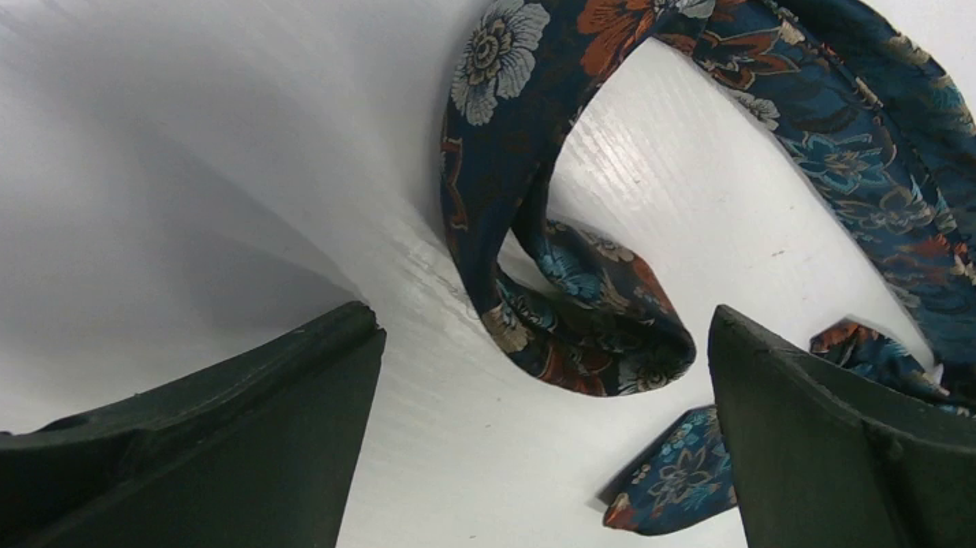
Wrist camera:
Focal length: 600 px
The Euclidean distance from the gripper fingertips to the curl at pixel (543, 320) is 0.8cm.
